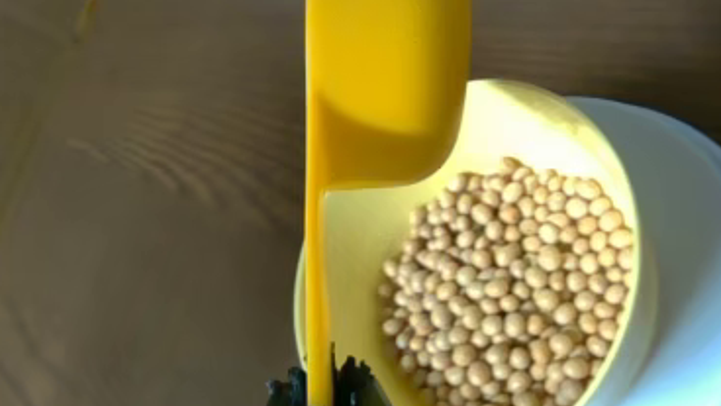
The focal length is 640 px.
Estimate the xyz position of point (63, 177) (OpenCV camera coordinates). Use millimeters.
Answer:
(-333, -29, 688)

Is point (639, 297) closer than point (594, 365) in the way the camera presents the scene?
Yes

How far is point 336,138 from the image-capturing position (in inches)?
4.53

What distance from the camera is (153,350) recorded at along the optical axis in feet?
1.445

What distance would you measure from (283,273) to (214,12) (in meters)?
0.293

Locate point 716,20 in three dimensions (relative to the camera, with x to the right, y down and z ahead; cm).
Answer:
(13.2, -6.8, 24.8)

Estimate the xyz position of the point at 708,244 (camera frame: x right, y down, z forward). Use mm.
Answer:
(97, 12, 186)

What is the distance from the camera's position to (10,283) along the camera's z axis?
0.691 metres

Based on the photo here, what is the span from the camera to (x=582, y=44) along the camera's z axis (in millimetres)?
284

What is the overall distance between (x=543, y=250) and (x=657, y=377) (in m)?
0.048

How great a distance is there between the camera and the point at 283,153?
1.353ft

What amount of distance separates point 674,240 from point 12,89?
83.6 cm

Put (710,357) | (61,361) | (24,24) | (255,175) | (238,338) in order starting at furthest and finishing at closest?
(24,24)
(61,361)
(255,175)
(238,338)
(710,357)

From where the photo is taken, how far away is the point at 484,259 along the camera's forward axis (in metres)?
0.218

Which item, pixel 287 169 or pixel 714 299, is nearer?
pixel 714 299

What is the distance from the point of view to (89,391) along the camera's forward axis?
485 mm

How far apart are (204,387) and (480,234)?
0.768 ft

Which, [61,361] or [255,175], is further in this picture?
[61,361]

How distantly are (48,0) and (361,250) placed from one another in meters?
0.757

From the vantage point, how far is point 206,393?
1.258 ft

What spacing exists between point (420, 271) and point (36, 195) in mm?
649

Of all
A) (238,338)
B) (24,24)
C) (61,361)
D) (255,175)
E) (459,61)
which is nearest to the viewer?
(459,61)

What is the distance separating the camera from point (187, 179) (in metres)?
0.488
